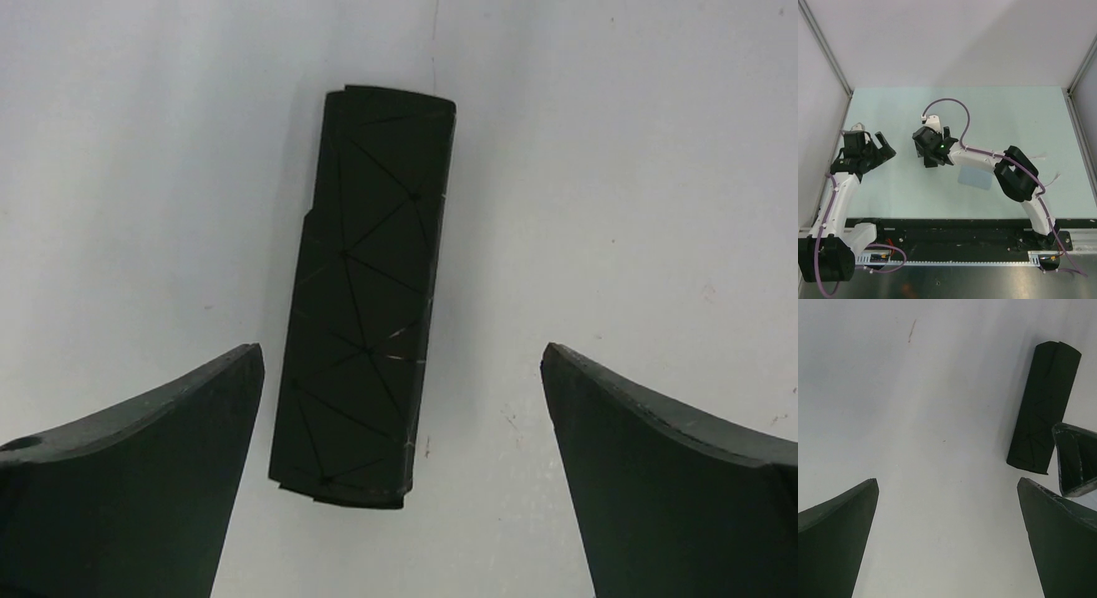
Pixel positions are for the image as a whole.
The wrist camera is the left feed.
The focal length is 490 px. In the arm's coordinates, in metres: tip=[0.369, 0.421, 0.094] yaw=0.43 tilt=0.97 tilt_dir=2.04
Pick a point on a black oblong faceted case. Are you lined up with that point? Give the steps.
Black oblong faceted case: pixel (375, 249)
Spot straight below the gripper: (407, 354)
Error right in the picture: about -0.012 m
Error up in the picture: about 0.041 m
Picture right, in the arm's axes = (cos(yaw), sin(yaw)) = (cos(0.43), sin(0.43)) = (0.909, 0.417)
Picture up, in the arm's axes = (-sin(yaw), cos(yaw)) = (-0.417, 0.909)
Move = error right * picture right + error up * picture up = -0.012 * (0.909, 0.417) + 0.041 * (-0.417, 0.909) = (-0.028, 0.032) m
Goal = tip + move = (0.369, 0.421) + (-0.028, 0.032) = (0.341, 0.453) m
Distance to move = sqrt((-0.028)^2 + 0.032^2) = 0.043 m
Lined up (within 0.02 m)? 0.043 >= 0.02, so no
